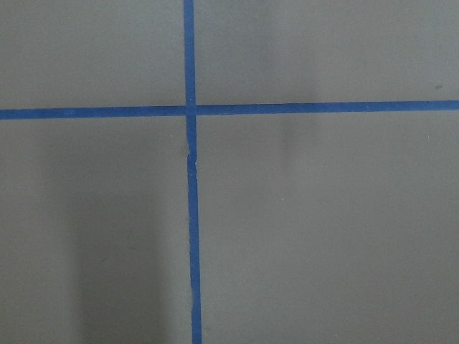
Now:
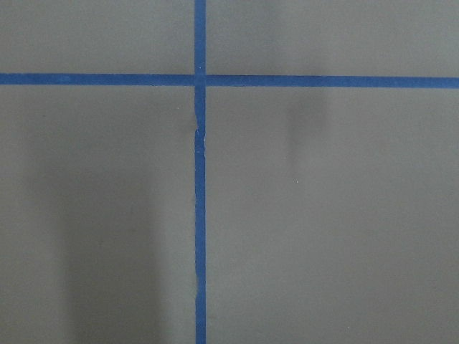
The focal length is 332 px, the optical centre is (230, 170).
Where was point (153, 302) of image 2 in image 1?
[152, 315]
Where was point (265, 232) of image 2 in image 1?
[254, 247]
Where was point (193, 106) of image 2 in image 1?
[185, 133]
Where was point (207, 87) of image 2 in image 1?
[198, 116]
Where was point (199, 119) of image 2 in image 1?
[190, 145]
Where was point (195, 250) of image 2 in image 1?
[190, 265]
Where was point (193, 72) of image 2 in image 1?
[184, 103]
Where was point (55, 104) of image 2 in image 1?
[61, 135]
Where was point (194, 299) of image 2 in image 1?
[190, 311]
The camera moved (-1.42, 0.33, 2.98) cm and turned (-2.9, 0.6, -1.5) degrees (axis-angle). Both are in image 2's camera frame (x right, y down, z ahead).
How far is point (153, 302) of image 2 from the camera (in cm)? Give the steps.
Same point in image 1: (152, 315)
Lens distortion: small
With the camera's turn undone = (152, 315) rotated by (2.9, -0.6, 1.5) degrees = (146, 294)
Shift in y = 294 - 302 = -8 px, too small to triangulate
Depth by eye ≈ 31.9 cm
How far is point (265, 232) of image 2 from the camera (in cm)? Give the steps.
Same point in image 1: (254, 247)
Lens distortion: small
With the camera's turn undone = (254, 247) rotated by (2.9, -0.6, 1.5) degrees = (248, 230)
Shift in x = 248 - 265 = -17 px
Pixels from centre = 248 - 230 = 18 px
Depth = (focal length × move right - pixels from centre × move ahead) / shift = (332 × (-1.42) - 18 × 2.98) / (-17) = (-471.44 - 53.64) / (-17) = -525.08 / (-17) = 30.9 cm
